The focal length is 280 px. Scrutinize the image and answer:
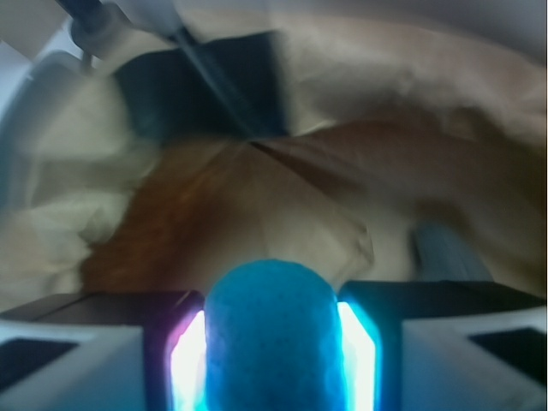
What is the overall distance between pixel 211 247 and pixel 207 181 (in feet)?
0.128

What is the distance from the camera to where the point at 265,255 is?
0.158 metres

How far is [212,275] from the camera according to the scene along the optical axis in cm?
16.3

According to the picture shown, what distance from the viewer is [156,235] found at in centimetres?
16.9

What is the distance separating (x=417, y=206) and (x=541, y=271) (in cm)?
6.6

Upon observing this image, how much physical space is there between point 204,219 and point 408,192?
4.47 inches

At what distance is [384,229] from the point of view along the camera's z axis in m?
0.145

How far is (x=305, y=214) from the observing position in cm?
15.8

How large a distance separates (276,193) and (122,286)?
107 millimetres

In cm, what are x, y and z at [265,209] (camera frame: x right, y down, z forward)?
(0.3, 0.0, 16.4)

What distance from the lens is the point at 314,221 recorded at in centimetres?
15.6

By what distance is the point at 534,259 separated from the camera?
12.0cm

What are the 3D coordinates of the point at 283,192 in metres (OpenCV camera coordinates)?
(0.014, -0.010, 0.163)

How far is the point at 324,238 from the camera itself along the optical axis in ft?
0.502

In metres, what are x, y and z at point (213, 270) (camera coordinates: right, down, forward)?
(-0.027, 0.035, 0.163)

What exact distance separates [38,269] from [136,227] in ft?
0.261

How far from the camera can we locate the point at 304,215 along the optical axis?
15.8cm

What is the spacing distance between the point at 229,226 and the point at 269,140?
0.055m
